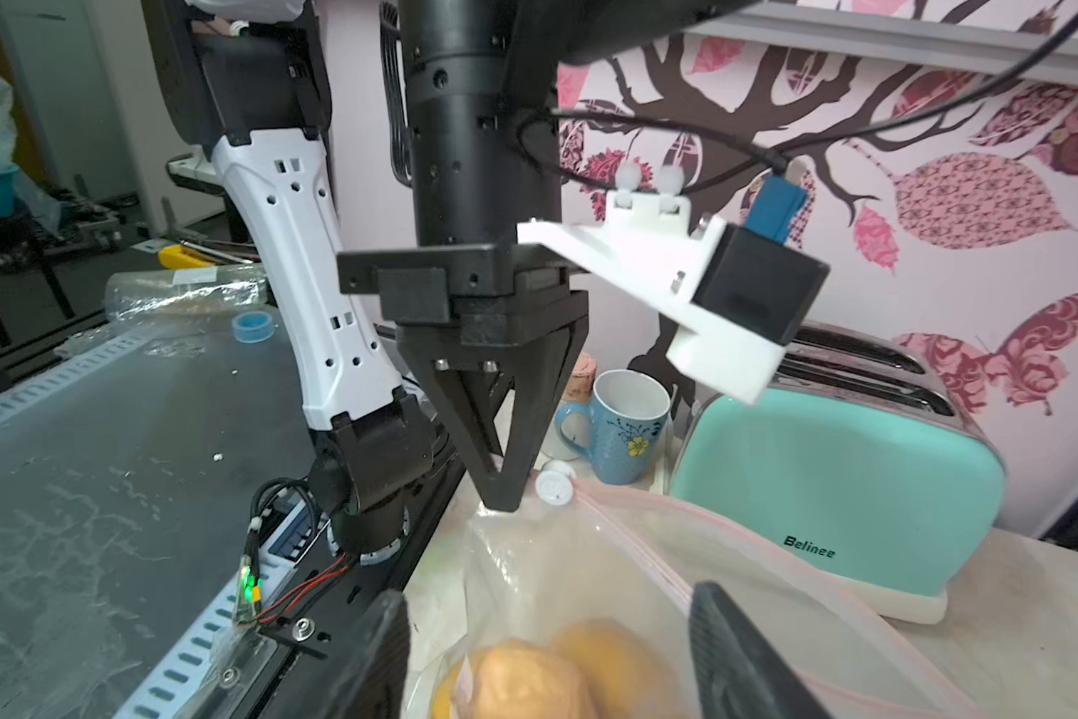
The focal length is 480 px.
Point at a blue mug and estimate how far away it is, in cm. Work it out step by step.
Position in the image: (625, 390)
Endpoints: (584, 457), (659, 383)
Span in the image = √((659 - 584)² + (457 - 383)²) = 105 px
True span ≈ 11.3 cm
Depth = focal length · true span / span in the image = 480 · 11.3 / 105 = 51.7 cm
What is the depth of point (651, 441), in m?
0.497
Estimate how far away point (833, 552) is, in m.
0.431
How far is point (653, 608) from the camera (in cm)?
22.5
